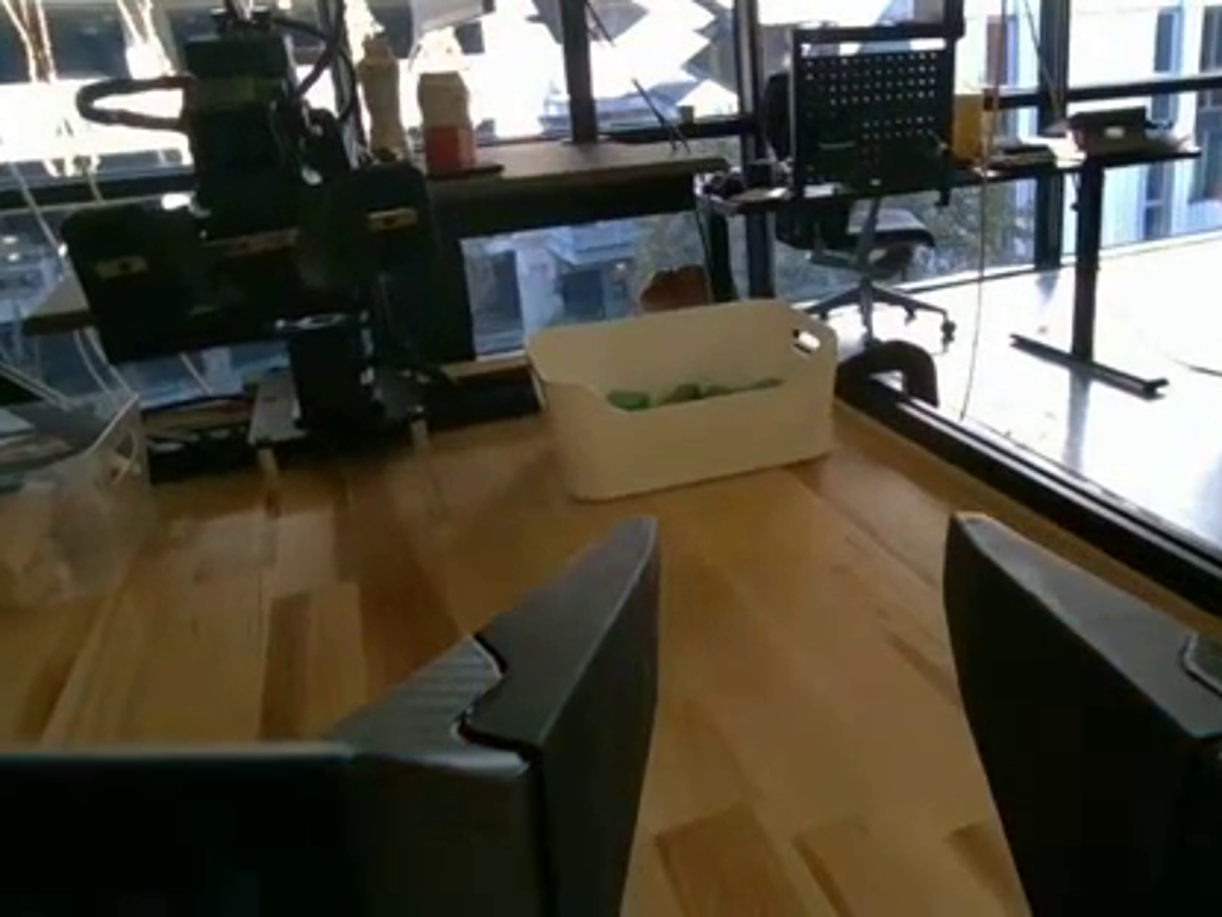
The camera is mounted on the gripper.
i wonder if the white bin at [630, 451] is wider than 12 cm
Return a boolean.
True
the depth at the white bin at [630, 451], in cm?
Approximately 59.5 cm
